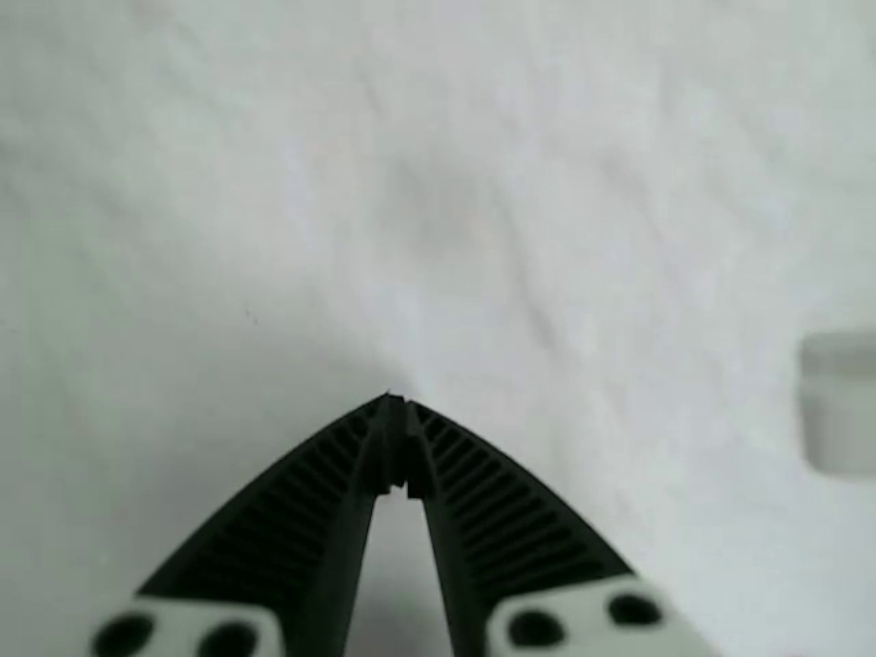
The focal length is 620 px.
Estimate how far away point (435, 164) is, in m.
0.121
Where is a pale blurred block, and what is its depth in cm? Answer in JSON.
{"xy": [838, 403], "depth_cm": 12.4}
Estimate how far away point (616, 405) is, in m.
0.128
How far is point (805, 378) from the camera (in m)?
0.123
